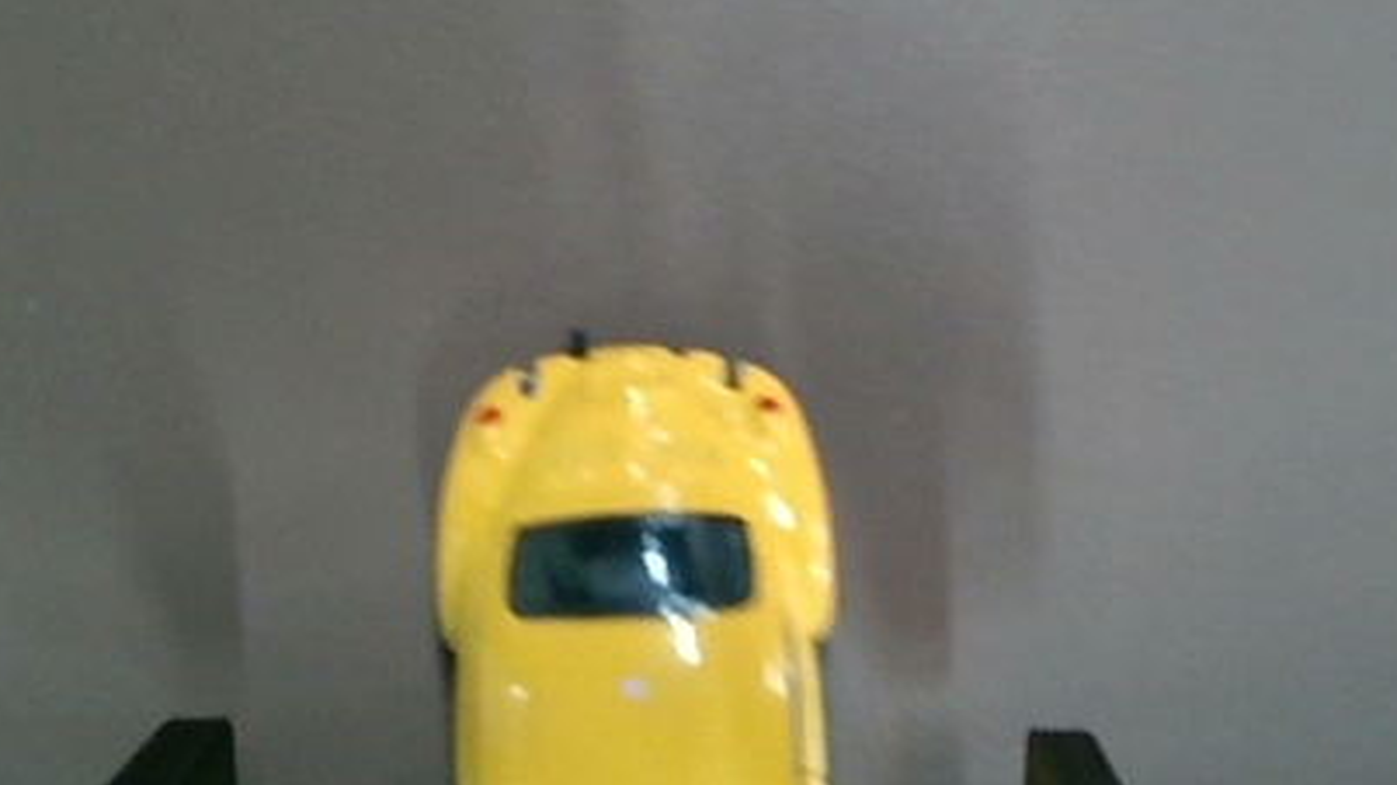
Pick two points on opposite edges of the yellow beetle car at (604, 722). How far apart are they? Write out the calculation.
True span ~ 3.8 cm
Endpoints: (455, 729), (820, 714)
Span in pixels = sqrt((820 - 455)**2 + (729 - 714)**2) = 365 px
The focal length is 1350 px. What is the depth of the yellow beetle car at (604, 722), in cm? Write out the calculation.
Distance from the camera = focal length * true span / span in pixels = 1350 * 3.8 / 365 = 14.1 cm
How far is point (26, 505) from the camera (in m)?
0.165
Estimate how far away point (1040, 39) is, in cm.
17.0
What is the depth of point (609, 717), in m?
0.135
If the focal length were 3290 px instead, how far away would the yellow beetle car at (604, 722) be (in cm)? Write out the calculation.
Distance from the camera = focal length * true span / span in pixels = 3290 * 3.8 / 365 = 34.3 cm
